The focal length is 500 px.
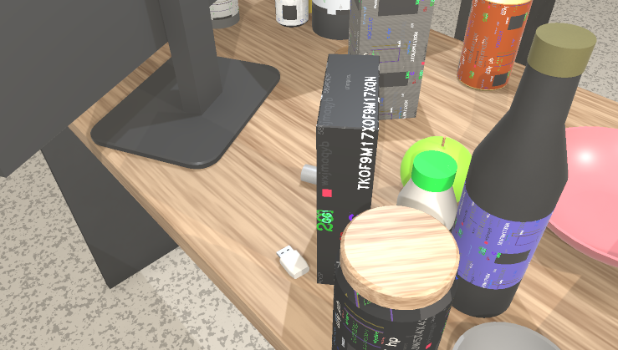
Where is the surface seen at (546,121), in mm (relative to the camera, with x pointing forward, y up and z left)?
(289, 31, -137)

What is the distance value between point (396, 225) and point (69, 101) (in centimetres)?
31.2

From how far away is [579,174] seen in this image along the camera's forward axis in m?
0.513

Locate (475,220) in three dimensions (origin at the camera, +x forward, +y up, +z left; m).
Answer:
(0.345, -0.032, -0.115)

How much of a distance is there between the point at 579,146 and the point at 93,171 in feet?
2.866

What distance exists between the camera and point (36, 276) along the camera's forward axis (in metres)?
1.242

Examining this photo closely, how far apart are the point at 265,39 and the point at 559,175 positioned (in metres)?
0.544

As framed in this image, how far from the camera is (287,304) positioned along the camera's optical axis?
415 mm

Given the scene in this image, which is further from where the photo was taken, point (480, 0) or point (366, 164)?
point (480, 0)

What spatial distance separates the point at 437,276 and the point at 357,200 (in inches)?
4.38

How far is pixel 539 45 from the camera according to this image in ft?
0.882

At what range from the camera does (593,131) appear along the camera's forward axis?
0.512m

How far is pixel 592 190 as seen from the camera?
1.654 feet

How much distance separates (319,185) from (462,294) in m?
0.150

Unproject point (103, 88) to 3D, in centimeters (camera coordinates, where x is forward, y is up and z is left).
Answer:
(46.3, 8.2, 19.5)

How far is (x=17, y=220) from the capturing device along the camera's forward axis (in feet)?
4.536

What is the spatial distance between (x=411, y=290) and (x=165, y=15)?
0.407 meters

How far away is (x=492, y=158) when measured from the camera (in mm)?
317

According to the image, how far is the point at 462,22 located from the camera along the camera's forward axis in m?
1.590
